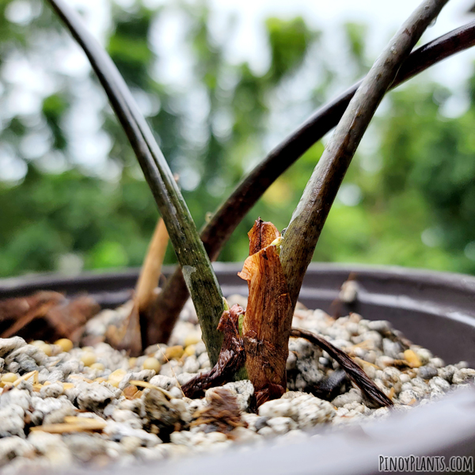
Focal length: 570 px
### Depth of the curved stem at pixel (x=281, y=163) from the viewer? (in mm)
Around 166 mm.

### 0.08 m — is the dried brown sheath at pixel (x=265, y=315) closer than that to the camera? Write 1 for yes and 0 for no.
0

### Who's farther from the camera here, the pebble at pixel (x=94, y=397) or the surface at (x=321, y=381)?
The surface at (x=321, y=381) is further away.

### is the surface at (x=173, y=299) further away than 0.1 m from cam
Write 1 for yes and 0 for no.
1

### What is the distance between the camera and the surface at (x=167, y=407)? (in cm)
It's 12.6 cm away.

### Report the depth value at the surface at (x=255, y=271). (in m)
The depth is 0.139 m.

